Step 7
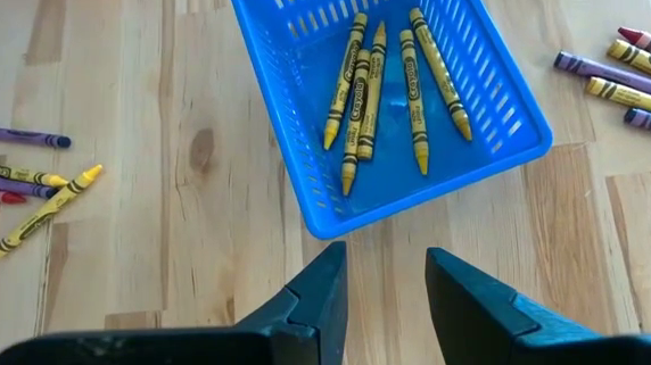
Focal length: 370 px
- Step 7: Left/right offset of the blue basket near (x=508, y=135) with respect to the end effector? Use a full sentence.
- The horizontal offset in the image from the tool tip to the blue basket near (x=508, y=135) is 6.3 centimetres to the right.
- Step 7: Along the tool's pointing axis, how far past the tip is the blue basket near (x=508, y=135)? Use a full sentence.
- Looking down the gripper's axis, the fingertips are behind the blue basket near (x=508, y=135) by 8.8 centimetres.
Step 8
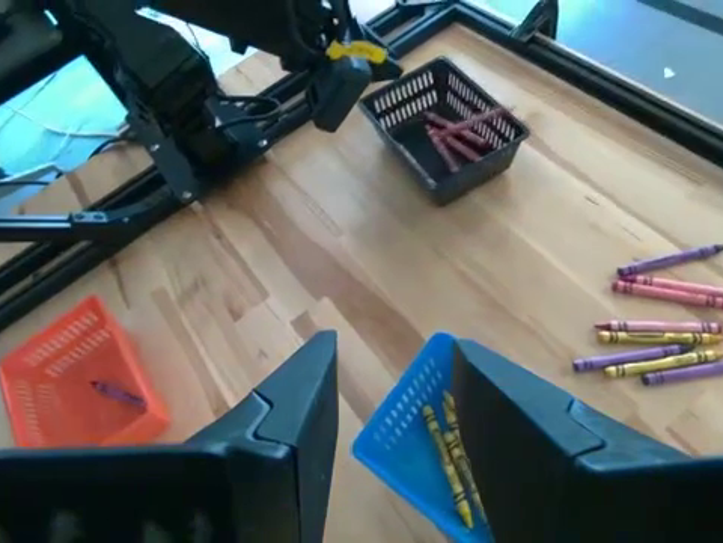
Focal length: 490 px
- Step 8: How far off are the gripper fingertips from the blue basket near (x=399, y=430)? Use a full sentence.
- The blue basket near (x=399, y=430) sits 29.6 centimetres from the gripper's fingertips.
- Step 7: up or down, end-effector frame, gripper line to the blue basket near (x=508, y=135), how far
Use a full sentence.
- The up/down move of the end effector in its own frame that lines it up with the blue basket near (x=508, y=135) is 2.0 centimetres up.
